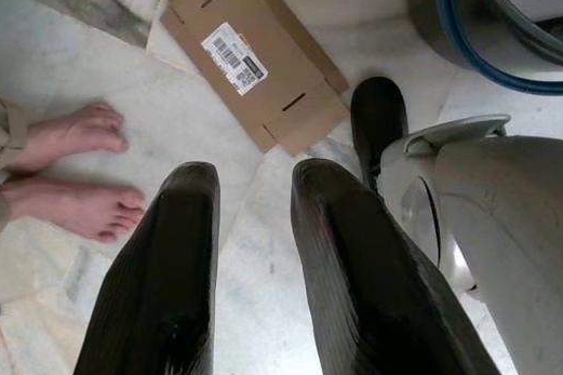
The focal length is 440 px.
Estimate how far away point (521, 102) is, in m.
0.569
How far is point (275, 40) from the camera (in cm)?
60.4
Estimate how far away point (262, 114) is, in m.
0.620
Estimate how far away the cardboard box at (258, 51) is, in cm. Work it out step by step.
True span ≈ 14.9 cm
Edges: (214, 87), (297, 20)
Span in pixels = sqrt((297 - 214)^2 + (87 - 20)^2) = 107 px
Depth = focal length * true span / span in pixels = 440 * 14.9 / 107 = 61.3 cm
